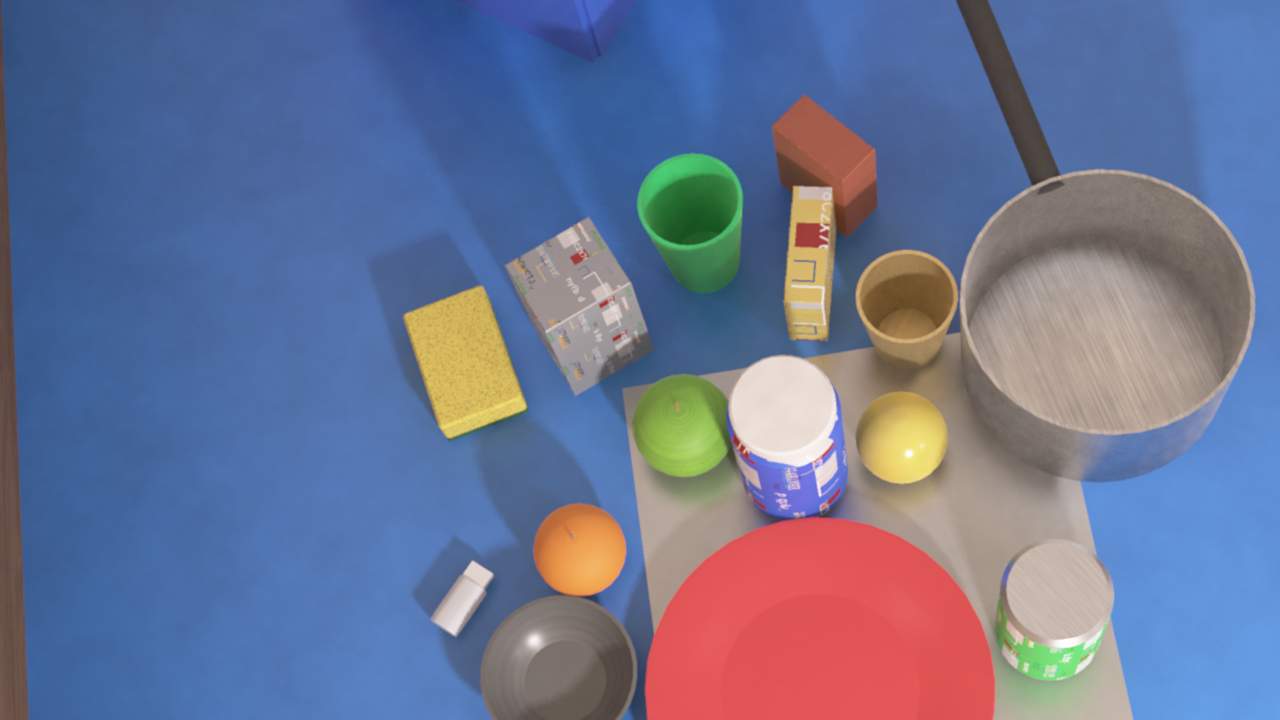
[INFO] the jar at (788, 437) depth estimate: 131 centimetres
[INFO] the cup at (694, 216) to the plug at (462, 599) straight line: 34 centimetres
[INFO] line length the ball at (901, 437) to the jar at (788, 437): 12 centimetres
